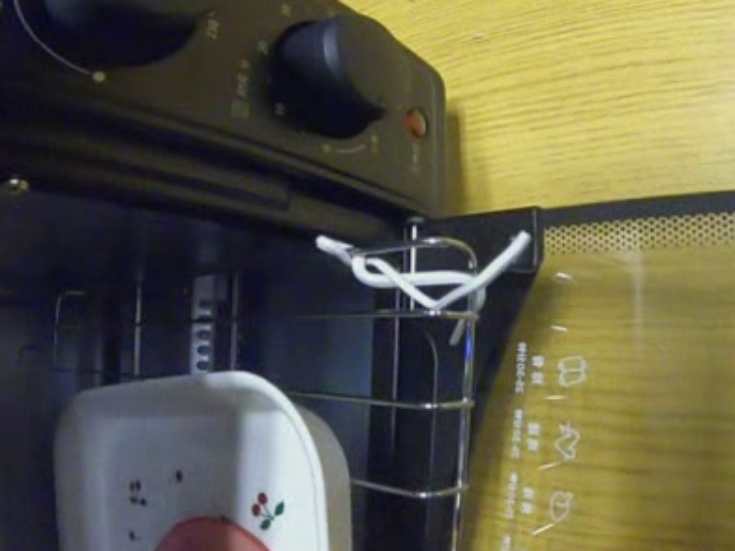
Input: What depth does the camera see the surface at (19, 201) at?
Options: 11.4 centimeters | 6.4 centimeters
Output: 11.4 centimeters
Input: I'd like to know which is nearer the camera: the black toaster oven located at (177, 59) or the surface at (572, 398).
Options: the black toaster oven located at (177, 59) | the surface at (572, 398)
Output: the black toaster oven located at (177, 59)
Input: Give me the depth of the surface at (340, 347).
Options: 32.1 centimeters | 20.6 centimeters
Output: 20.6 centimeters
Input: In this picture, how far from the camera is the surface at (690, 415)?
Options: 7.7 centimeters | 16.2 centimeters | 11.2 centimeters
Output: 16.2 centimeters
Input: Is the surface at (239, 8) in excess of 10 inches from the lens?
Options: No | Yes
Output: No
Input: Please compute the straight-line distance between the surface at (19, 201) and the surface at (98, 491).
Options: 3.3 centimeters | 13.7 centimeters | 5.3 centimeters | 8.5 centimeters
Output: 13.7 centimeters
